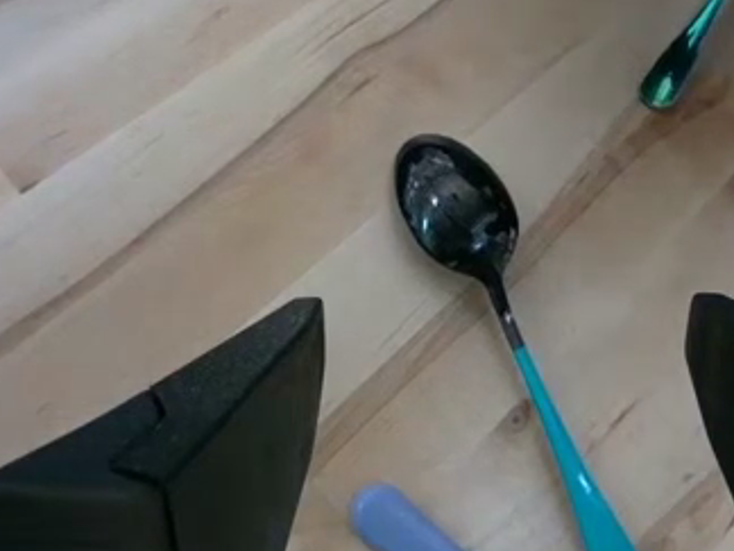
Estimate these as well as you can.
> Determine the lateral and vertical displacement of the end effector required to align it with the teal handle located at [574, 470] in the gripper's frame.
Move 37 mm right and 124 mm down.
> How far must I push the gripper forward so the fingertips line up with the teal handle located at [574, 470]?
115 mm along the approach axis.
